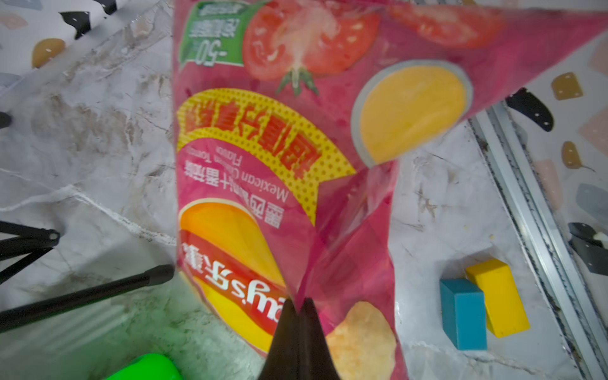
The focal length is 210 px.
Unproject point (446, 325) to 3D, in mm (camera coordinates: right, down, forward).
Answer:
(142, 123, 206)

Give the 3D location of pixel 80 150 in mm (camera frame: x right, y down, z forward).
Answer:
(-250, -41, 243)

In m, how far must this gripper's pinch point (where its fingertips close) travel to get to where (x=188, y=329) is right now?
0.220

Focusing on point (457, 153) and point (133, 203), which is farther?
point (133, 203)

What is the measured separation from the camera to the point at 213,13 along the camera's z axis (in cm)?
8.9

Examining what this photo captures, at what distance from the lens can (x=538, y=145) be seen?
0.721 feet

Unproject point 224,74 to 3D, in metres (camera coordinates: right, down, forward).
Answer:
(-0.031, -0.044, 0.088)

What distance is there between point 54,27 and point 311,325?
38.2 cm

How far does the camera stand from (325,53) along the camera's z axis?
7.2 centimetres

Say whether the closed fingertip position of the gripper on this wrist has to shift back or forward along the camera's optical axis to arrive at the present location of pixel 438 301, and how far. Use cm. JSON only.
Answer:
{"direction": "forward", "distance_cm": 11.6}

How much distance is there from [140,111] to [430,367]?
39.5cm

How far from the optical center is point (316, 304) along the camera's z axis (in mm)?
85

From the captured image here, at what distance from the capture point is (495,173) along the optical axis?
201 mm

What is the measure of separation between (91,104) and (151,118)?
0.074 m

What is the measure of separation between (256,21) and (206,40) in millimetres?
25

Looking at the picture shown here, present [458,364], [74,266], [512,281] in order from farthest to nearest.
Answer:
1. [74,266]
2. [458,364]
3. [512,281]

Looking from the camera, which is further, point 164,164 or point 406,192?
point 164,164

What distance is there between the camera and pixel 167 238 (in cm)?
23.9

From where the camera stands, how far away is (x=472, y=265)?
0.205 m

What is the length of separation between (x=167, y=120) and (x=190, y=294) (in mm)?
181

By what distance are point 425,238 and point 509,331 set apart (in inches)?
3.94

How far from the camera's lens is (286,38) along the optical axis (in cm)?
7.6

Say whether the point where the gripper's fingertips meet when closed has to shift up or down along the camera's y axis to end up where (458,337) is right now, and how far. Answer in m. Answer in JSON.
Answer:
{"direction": "down", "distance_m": 0.072}

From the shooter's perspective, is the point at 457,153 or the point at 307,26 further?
the point at 457,153

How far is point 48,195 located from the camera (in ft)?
0.825

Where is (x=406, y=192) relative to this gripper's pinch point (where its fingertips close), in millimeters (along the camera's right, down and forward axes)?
(104, -48, 113)

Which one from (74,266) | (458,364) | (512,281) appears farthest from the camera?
(74,266)
